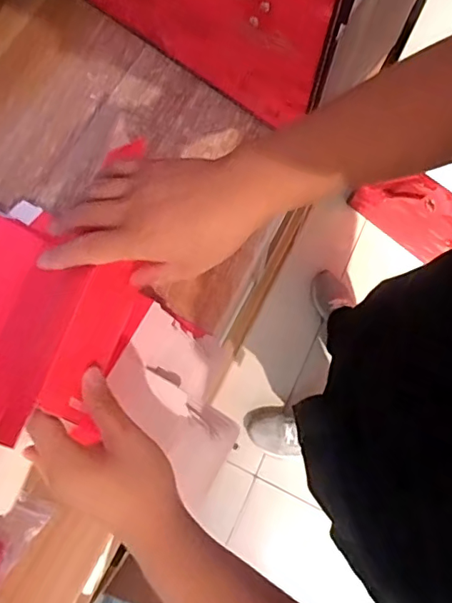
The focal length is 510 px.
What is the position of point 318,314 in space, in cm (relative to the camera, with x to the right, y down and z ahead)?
(25.2, 2.8, 138.4)

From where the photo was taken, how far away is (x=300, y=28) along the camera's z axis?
0.397m

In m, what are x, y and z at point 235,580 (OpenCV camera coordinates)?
(0.007, 0.172, 0.338)

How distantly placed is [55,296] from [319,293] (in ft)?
3.008

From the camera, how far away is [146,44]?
0.587m

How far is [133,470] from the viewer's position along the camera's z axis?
0.340 meters

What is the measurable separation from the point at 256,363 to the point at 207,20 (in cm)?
98.2

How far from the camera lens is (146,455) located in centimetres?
34.9

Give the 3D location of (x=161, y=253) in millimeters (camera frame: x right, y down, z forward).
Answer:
(-43, -33, 335)

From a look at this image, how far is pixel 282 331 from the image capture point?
1372 millimetres

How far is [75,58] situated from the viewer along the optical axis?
585 mm

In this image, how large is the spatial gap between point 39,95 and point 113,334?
30.4cm

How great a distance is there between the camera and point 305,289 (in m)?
1.384

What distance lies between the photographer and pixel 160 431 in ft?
1.670

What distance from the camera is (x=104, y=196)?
352mm

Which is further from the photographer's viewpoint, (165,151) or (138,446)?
(165,151)

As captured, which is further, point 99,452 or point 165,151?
point 165,151

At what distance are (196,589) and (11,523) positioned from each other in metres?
0.249

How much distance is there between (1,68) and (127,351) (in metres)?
0.378

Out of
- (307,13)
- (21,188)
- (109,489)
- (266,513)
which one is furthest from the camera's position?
(266,513)

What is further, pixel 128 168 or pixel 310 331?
pixel 310 331

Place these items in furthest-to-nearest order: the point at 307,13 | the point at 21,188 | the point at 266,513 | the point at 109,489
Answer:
the point at 266,513, the point at 21,188, the point at 307,13, the point at 109,489

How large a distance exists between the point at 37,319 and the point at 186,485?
218 mm
